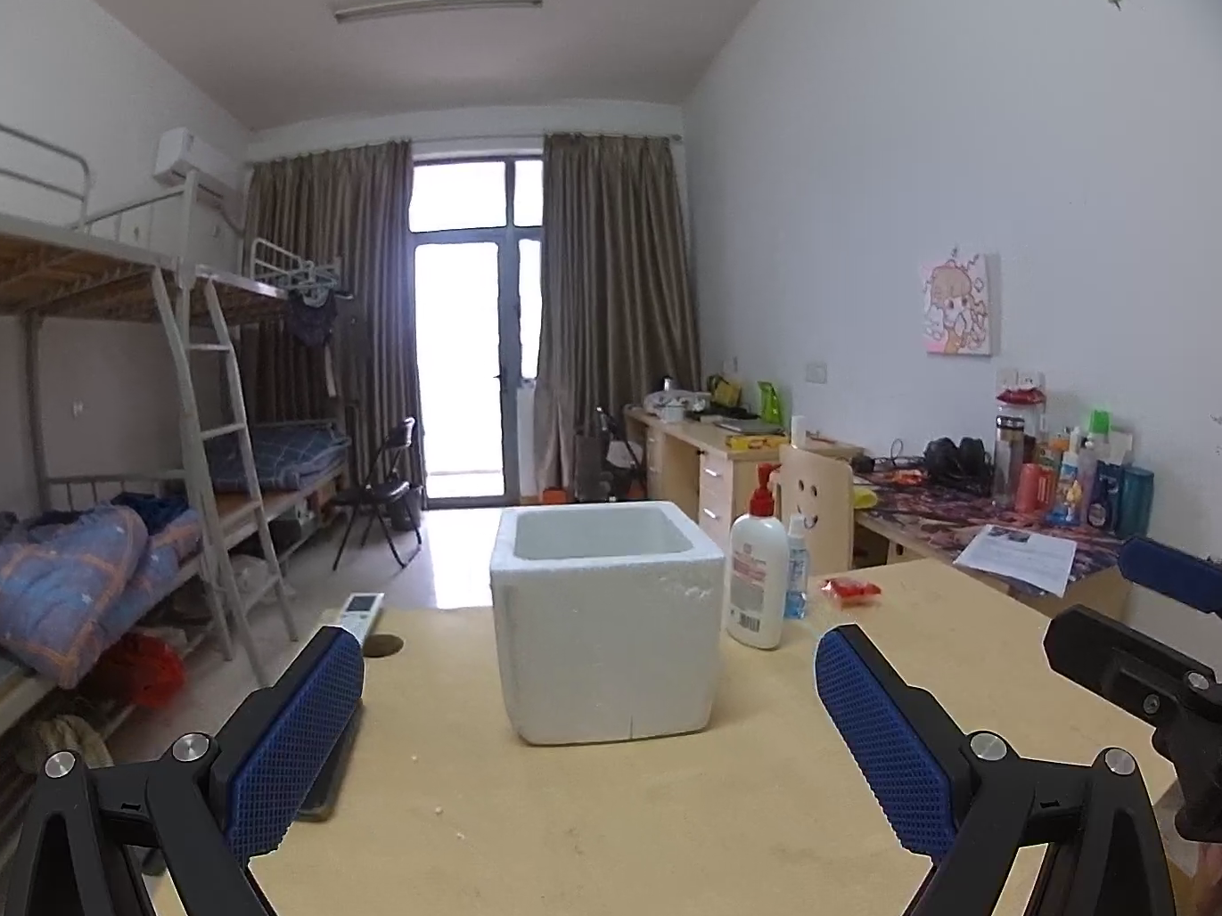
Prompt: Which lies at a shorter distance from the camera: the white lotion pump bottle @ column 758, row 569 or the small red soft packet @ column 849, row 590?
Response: The white lotion pump bottle.

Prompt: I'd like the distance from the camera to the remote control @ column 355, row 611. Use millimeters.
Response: Approximately 606 mm.

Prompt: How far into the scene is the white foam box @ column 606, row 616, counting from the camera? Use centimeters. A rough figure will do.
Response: Approximately 39 cm.

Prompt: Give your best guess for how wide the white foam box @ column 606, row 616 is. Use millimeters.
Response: Approximately 171 mm.

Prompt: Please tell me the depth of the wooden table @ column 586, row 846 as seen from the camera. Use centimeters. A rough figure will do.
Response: Approximately 30 cm.

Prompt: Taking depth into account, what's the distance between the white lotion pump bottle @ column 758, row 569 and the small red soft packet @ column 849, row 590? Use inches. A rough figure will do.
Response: Approximately 8 in.

